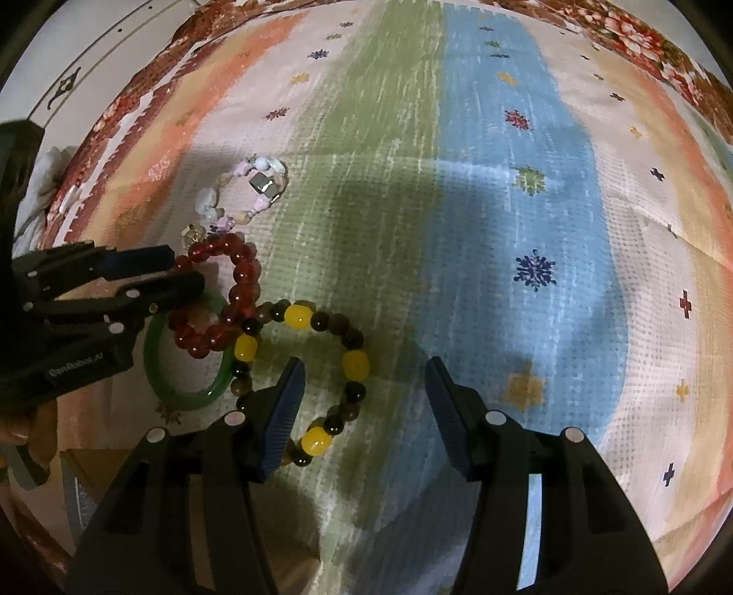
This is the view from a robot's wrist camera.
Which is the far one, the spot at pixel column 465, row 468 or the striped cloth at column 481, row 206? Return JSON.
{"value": "striped cloth at column 481, row 206"}
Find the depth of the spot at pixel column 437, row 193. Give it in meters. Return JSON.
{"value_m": 0.146}
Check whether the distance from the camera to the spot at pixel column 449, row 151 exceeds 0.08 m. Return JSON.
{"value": true}
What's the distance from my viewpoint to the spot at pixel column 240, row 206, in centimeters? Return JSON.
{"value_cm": 16.6}
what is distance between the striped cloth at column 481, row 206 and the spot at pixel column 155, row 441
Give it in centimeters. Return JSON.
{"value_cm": 17.5}
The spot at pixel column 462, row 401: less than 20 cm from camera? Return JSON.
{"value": true}
